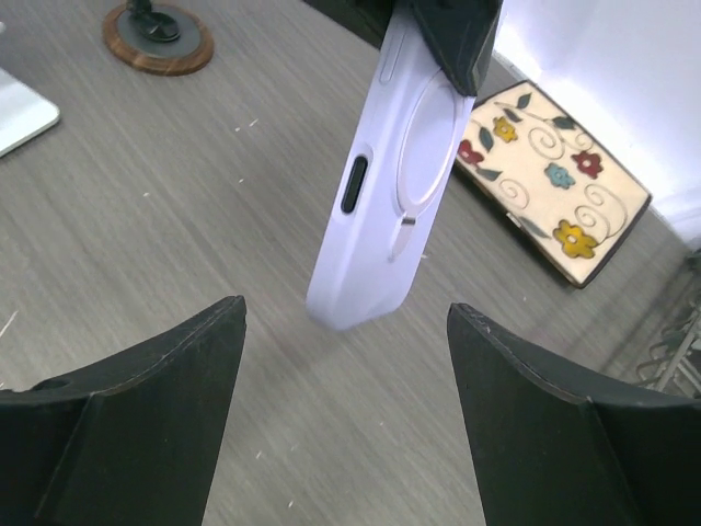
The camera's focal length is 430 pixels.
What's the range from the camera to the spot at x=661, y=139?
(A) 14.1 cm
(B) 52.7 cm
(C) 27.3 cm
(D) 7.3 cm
(B) 52.7 cm
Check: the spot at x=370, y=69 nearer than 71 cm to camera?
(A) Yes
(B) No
(A) Yes
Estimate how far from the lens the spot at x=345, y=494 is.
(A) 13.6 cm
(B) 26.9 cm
(B) 26.9 cm
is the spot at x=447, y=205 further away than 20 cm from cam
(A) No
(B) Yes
(B) Yes
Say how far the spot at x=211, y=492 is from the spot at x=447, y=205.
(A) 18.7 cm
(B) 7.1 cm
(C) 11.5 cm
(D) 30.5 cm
(D) 30.5 cm
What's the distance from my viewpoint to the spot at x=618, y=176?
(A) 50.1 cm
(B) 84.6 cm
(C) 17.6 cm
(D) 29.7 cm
(A) 50.1 cm
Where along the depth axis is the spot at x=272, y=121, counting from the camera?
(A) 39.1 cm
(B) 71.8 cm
(A) 39.1 cm
